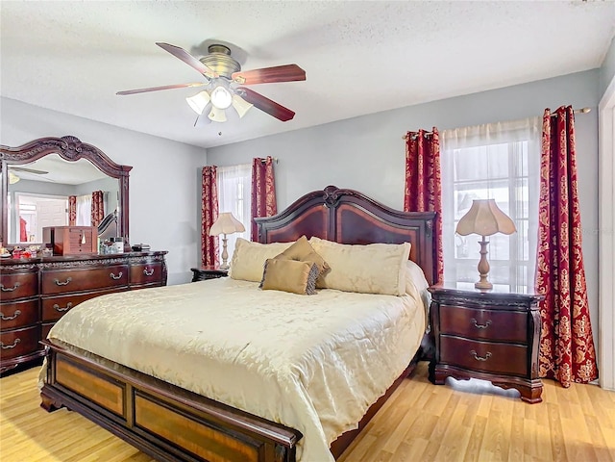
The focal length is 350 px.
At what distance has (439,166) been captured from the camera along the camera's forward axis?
11.2 ft

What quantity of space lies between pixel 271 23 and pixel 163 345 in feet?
6.49

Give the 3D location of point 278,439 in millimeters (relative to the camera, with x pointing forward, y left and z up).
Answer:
(1358, 113, -803)

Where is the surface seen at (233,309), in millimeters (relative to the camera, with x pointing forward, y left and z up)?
(2246, 475, -500)

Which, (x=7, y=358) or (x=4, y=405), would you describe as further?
(x=7, y=358)

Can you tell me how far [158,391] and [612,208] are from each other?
3402mm

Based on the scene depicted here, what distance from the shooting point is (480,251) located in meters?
2.99

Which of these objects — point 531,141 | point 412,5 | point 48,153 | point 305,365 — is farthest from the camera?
point 48,153

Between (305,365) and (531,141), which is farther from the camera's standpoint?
(531,141)

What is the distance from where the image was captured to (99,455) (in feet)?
6.59

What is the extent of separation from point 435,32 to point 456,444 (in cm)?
257

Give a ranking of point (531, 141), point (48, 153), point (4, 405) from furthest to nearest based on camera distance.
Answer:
1. point (48, 153)
2. point (531, 141)
3. point (4, 405)

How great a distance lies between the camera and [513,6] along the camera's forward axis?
205cm

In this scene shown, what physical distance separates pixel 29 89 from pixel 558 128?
4.63m

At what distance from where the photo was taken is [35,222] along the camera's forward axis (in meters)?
3.65

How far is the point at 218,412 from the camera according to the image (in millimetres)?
1539

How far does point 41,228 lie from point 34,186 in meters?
0.45

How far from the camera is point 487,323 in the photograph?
272 centimetres

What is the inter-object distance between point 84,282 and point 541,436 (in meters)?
4.09

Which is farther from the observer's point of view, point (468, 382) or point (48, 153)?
point (48, 153)

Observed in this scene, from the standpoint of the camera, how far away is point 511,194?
3.17m

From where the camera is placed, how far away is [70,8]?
2.03 m

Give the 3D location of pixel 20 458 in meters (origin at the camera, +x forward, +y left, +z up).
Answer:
(1.97, 1.61, -1.27)
